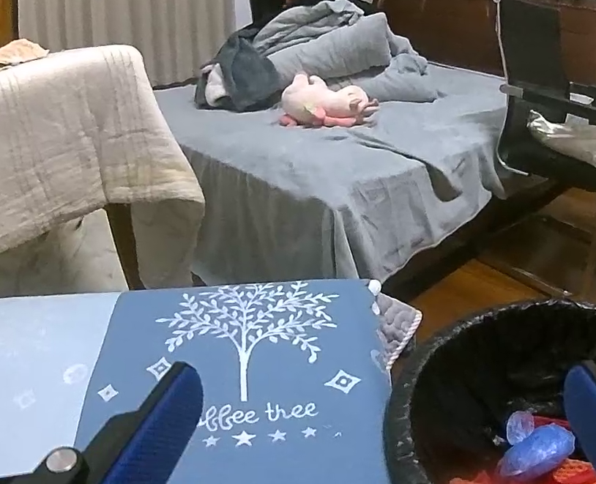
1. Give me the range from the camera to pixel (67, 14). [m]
2.094 meters
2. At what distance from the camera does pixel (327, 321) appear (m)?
0.494 meters
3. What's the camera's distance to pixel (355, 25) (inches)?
64.6 inches
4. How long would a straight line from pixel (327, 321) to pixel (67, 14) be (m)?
2.524 meters
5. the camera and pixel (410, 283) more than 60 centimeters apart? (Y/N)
Y
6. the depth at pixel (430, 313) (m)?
1.259 meters
